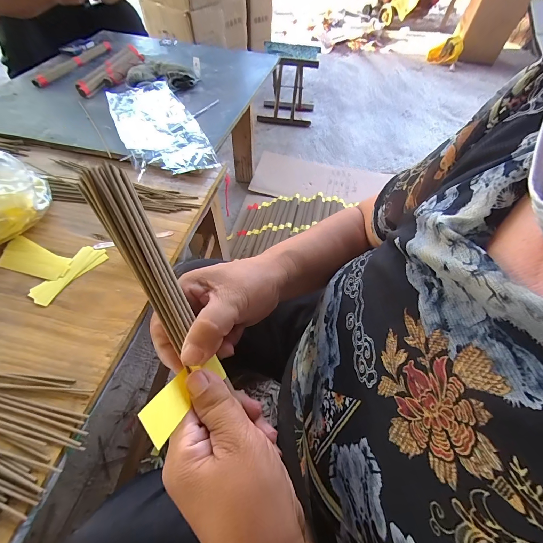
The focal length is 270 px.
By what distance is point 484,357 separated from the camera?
4.75 inches

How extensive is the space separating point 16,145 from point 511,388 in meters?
0.909

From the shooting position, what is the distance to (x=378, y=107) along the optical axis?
1.653 meters

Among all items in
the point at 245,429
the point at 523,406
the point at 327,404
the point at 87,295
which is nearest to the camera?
the point at 523,406

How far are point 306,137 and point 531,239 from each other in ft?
4.857

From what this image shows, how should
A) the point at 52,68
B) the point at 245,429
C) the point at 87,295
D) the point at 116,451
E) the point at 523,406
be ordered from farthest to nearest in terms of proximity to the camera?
the point at 52,68, the point at 116,451, the point at 87,295, the point at 245,429, the point at 523,406

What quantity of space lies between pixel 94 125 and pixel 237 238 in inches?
20.00

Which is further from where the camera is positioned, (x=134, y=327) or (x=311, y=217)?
(x=311, y=217)

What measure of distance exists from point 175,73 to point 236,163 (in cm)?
42.7

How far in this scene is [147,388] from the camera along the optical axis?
73.8cm

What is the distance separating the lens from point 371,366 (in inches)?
6.86

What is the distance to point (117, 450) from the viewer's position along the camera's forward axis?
653 millimetres

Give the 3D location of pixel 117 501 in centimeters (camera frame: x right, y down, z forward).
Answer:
(-16.1, 24.1, 28.5)

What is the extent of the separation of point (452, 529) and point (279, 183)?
3.909ft

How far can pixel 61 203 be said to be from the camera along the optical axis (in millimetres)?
520

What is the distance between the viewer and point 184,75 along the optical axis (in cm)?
76.6

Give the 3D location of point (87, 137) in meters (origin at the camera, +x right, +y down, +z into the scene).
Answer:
(-0.417, -0.303, 0.619)

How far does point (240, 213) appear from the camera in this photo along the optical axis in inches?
43.04

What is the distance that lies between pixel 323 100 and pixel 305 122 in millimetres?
327

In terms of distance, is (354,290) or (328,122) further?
(328,122)

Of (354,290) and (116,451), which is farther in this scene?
(116,451)

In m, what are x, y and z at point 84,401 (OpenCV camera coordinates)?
(-0.224, 0.156, 0.326)

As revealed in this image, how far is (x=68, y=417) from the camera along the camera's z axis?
0.315 meters
